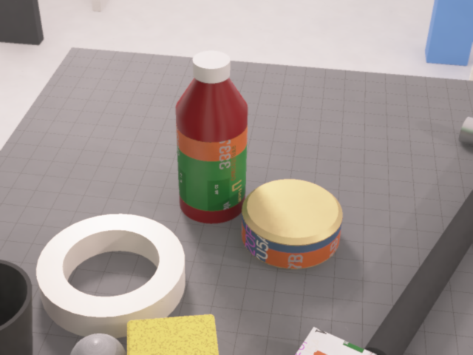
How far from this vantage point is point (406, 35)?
2449 mm

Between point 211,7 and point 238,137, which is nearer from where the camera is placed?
point 238,137

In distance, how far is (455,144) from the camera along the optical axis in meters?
0.760

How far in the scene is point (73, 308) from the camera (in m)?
0.541

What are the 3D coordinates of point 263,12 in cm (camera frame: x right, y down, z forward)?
(9.4, -57.5, 257.4)

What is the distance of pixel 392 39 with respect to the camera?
2.426 m

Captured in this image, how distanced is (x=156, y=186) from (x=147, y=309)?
176 mm

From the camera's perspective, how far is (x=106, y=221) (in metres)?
0.619

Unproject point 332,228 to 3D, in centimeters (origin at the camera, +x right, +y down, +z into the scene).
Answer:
(7.8, 4.1, 60.2)

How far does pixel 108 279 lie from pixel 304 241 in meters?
0.162

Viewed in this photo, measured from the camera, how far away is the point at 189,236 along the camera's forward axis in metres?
0.642

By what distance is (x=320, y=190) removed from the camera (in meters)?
0.639

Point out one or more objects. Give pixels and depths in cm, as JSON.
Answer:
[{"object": "can", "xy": [291, 224], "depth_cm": 60.3}]

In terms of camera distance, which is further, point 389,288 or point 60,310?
point 389,288

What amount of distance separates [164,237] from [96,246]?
6.0 centimetres

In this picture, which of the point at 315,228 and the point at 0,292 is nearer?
the point at 0,292

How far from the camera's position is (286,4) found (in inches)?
103.75

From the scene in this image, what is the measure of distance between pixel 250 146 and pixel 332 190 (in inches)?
4.10
